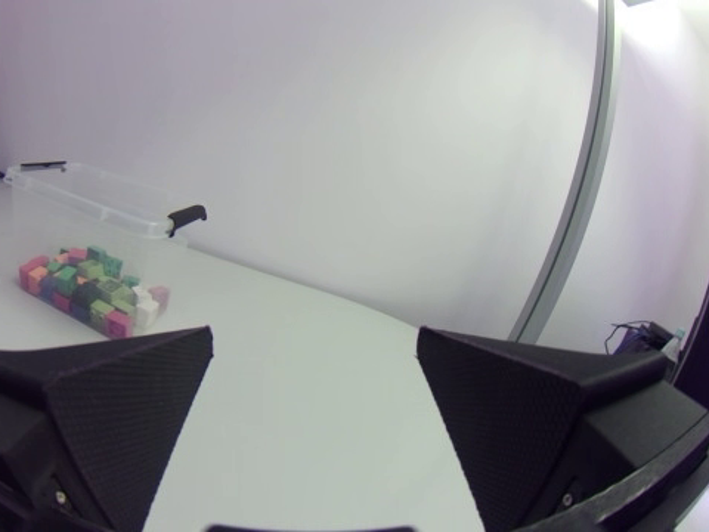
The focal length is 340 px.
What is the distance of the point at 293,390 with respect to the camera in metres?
0.425

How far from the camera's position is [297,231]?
0.798 m

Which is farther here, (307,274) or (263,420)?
(307,274)

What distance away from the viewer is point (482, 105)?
0.759 metres

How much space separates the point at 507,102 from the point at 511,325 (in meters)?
0.652

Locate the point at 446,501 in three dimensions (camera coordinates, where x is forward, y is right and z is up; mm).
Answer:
(310, 114, -273)

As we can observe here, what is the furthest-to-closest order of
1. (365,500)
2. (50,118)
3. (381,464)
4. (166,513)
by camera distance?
1. (50,118)
2. (381,464)
3. (365,500)
4. (166,513)

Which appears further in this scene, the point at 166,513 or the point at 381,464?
the point at 381,464

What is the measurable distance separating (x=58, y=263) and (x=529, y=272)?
1.092 metres

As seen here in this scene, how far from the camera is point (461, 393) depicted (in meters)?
0.079

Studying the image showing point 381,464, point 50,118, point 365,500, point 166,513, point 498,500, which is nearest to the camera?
point 498,500

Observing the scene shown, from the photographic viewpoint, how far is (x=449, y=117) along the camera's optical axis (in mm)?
760

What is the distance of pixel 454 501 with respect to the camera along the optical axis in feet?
1.023

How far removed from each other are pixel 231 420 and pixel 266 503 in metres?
0.111

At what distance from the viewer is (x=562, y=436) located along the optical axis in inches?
1.74

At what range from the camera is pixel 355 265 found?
33.10 inches

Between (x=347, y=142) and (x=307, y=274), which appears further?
(x=307, y=274)

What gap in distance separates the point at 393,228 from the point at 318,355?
40.6cm

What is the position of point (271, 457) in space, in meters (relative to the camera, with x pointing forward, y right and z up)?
(0.300, -0.081, -0.200)

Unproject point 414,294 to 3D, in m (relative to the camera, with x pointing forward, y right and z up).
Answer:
(0.885, 0.160, -0.077)

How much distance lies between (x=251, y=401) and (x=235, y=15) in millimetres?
830

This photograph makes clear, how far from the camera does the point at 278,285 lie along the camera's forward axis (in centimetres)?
75.7

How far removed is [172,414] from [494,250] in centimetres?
92.3
